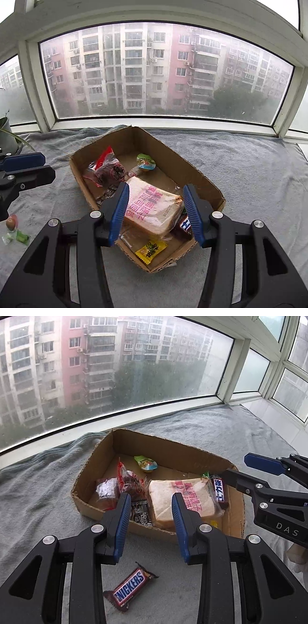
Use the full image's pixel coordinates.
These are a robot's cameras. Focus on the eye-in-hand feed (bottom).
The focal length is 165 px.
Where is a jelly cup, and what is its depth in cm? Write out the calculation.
Pixel: (146, 463)
Edges: (134, 458), (155, 468)
Size in the image = √((155 - 134)² + (468 - 458)²) = 23 px
Actual size ≈ 4.4 cm
Depth = focal length · actual size / size in the image = 165 · 4.4 / 23 = 31.6 cm
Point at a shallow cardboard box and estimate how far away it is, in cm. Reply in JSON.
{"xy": [168, 448], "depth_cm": 31.7}
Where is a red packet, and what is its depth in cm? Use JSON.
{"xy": [127, 480], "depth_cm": 23.5}
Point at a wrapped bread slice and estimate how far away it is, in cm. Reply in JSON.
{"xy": [192, 494], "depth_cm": 24.9}
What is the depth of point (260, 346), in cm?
53.5
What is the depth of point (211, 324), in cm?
34.9
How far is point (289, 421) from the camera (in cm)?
80.1
